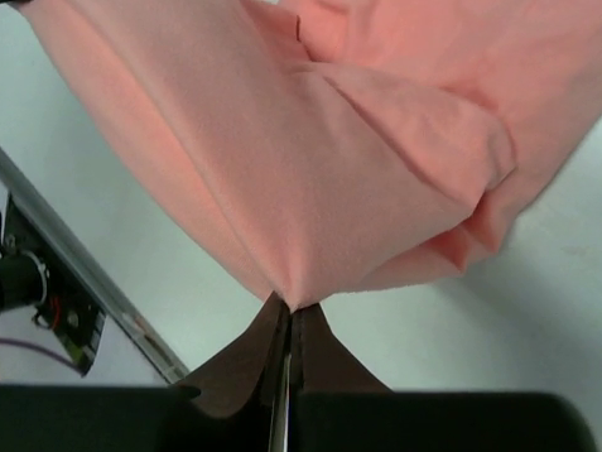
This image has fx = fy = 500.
**Question:** For the surface at (477, 325) and the surface at (217, 306), which is farther from the camera?
**Answer:** The surface at (217, 306), it's more distant.

**Question:** Along the viewing direction, how far away is the surface at (554, 136)?
**Answer:** Its depth is about 24.3 cm.

**Question:** Is the separation between the surface at (491, 173) and the camera under 20 cm? Answer yes or no.
**Answer:** no

**Question:** I'd like to know the distance between the surface at (525, 58) and the surface at (477, 325).
**Answer:** I get 15.1 cm.

**Question:** I want to know how far the surface at (285, 342) is from the camera.
**Answer:** I'd estimate 10.3 cm.

**Question:** How far away from the viewer does the surface at (200, 330) sit?
**Answer:** Around 45.1 cm.

**Question:** what depth is the surface at (525, 58) at
**Answer:** About 24.7 cm from the camera.

